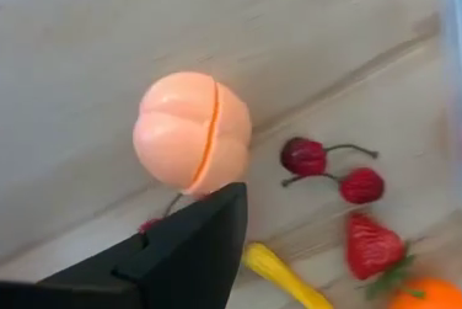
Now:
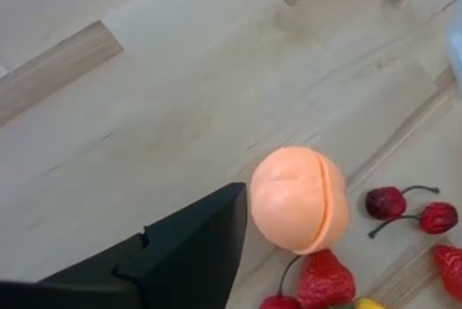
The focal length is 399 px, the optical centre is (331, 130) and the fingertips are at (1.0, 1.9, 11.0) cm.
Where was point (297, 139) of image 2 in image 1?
[223, 60]
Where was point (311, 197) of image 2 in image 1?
[193, 139]
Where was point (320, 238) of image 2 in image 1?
[197, 182]
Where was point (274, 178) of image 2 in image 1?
[157, 108]
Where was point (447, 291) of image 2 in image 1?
[348, 261]
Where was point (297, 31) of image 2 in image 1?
out of view
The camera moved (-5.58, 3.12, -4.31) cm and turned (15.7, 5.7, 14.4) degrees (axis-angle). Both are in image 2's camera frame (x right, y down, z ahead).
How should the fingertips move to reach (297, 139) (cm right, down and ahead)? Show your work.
Same point in image 1: (223, 60)
Lens distortion: small
With the camera's turn undone = (223, 60) rotated by (-15.7, -5.7, -14.4) degrees = (179, 204)
Disparity in x = 179 - 297 = -118 px
Pixels from centre = 179 - 331 = -152 px
Depth = (focal length × move right - pixels from centre × move ahead) / disparity = (399 × (-5.58) - (-152) × (-4.31)) / (-118) = (-2226.42 - 655.12) / (-118) = -2881.54 / (-118) = 24.4 cm
Right of the camera = (x - centre x) × depth / focal length = (297 - 331) × 24.4 / 399 = -2.1 cm
Down from the camera = (y - centre y) × depth / focal length = (139 - 130) × 24.4 / 399 = 0.6 cm
From the fingertips = (right, down, depth) - fingertips = (-2.1, 0.6, 24.4) - (1.0, 1.9, 11.0) = (-3.1, -1.3, 13.4) cm
Between the fingers? no
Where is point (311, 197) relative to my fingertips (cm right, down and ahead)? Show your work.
Same point in image 1: (193, 139)
Lens distortion: small
With the camera's turn undone = (193, 139) rotated by (-15.7, -5.7, -14.4) degrees = (159, 298)
Disparity in x = 159 - 311 = -152 px
Pixels from centre = 159 - 331 = -172 px
Depth = (focal length × move right - pixels from centre × move ahead) / disparity = (399 × (-5.58) - (-172) × (-4.31)) / (-152) = (-2226.42 - 741.32) / (-152) = -2967.74 / (-152) = 19.5 cm
Right of the camera = (x - centre x) × depth / focal length = (311 - 331) × 19.5 / 399 = -1.0 cm
Down from the camera = (y - centre y) × depth / focal length = (197 - 130) × 19.5 / 399 = 3.3 cm
From the fingertips = (right, down, depth) - fingertips = (-1.0, 3.3, 19.5) - (1.0, 1.9, 11.0) = (-2.0, 1.4, 8.5) cm
Between the fingers? no
